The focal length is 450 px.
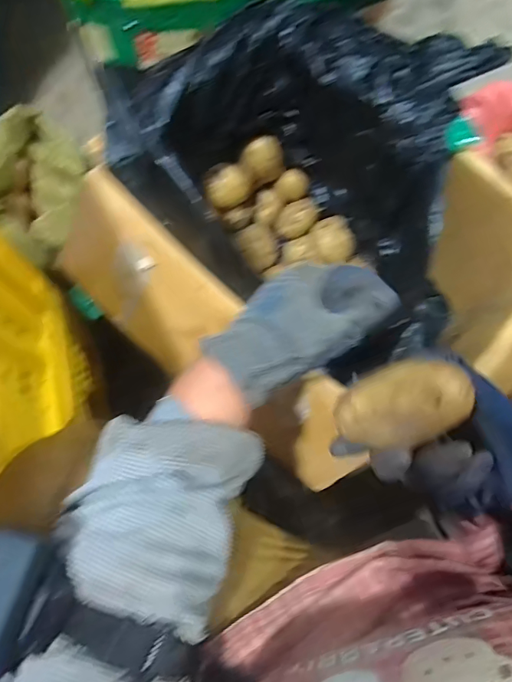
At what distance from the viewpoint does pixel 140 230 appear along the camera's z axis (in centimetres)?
48.4

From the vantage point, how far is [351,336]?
1.022 feet

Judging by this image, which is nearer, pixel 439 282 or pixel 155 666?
pixel 155 666

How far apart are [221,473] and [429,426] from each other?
147 mm

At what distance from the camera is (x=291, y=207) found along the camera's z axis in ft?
2.61

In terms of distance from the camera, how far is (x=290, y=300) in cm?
29.5

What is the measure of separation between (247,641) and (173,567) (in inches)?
4.63

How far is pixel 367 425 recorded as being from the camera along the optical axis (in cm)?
32.0

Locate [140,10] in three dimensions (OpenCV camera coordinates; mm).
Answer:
(-148, -425, 585)

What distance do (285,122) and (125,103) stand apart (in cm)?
27.5

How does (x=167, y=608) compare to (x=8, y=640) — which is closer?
(x=8, y=640)

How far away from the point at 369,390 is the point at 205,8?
1.838 ft

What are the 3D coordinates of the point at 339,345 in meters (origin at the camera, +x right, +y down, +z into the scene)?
(0.056, 0.003, 0.306)

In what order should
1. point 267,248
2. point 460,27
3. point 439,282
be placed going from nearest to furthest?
point 439,282, point 267,248, point 460,27

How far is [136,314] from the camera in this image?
0.52 m

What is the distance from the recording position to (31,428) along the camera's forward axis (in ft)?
1.60

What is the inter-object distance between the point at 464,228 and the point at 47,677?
60.3 cm

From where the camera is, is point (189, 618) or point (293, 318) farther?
point (293, 318)

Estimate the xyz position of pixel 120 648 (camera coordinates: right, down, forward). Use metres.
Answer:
(-0.067, 0.153, 0.227)

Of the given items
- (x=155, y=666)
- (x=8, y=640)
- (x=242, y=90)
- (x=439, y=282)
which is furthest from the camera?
(x=439, y=282)

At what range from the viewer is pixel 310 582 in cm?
32.3

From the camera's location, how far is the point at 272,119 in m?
0.67

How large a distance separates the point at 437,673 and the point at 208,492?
5.54 inches
